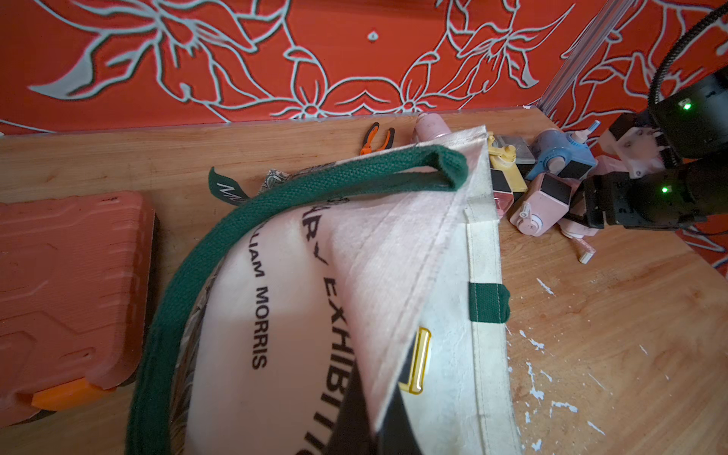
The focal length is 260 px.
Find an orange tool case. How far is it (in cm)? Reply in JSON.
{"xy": [74, 243], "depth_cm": 24.6}
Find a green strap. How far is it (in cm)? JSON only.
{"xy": [370, 176], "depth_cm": 12.7}
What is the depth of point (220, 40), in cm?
39.1
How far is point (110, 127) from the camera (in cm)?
42.4
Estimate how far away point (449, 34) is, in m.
0.505
